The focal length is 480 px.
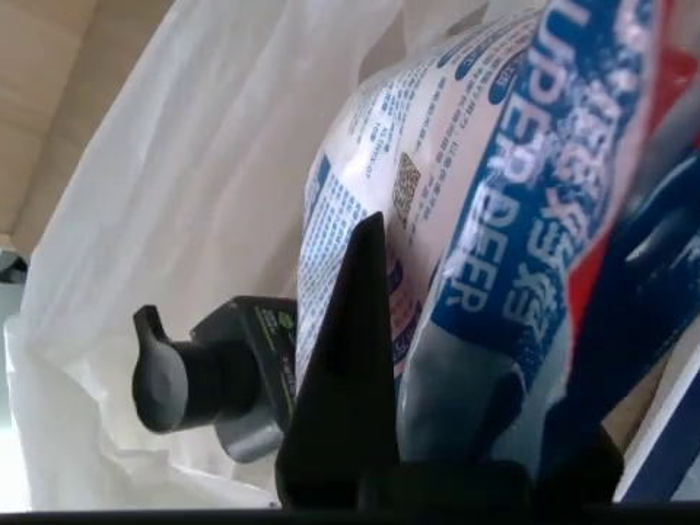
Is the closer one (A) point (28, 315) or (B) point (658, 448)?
(B) point (658, 448)

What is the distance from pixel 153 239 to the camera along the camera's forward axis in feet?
0.727

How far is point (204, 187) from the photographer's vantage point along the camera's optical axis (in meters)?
0.229

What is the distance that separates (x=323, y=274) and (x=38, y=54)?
1.639 ft

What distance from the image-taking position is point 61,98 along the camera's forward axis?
51.0 centimetres

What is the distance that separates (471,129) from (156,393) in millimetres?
136

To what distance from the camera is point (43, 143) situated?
52.1 centimetres

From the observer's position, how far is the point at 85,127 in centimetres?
47.9

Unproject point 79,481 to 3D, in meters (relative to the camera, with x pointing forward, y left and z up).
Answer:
(0.218, 0.121, -0.098)

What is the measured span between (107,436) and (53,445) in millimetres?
40

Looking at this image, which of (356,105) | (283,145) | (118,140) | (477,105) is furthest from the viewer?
(283,145)

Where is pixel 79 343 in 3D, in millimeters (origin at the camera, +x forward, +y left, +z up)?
(214, 118, -36)

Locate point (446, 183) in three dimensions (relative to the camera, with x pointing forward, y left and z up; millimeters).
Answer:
(89, -19, 15)

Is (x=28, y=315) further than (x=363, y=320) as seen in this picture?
Yes

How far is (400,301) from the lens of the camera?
10.2 centimetres

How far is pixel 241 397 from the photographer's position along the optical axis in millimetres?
179

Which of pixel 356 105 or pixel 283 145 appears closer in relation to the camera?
pixel 356 105

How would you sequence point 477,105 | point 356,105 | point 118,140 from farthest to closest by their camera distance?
point 118,140, point 356,105, point 477,105

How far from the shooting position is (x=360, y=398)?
0.076 metres

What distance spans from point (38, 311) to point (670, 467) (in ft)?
0.783

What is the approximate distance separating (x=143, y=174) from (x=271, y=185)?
74 mm

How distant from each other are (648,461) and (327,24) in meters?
0.227

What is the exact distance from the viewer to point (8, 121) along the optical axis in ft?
1.602
